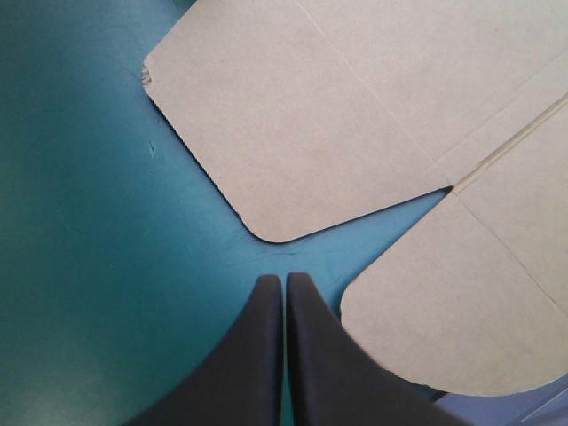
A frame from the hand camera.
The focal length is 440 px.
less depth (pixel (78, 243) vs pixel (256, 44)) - pixel (78, 243)
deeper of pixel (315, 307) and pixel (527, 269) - pixel (527, 269)
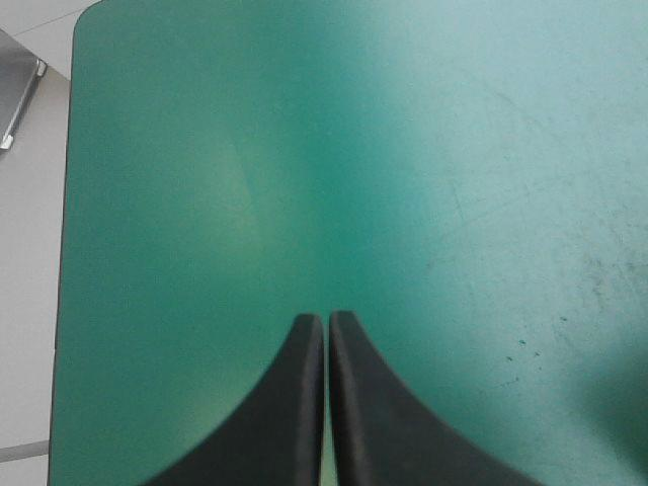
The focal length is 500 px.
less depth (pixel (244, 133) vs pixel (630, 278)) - pixel (630, 278)
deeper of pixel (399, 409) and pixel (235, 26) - pixel (235, 26)
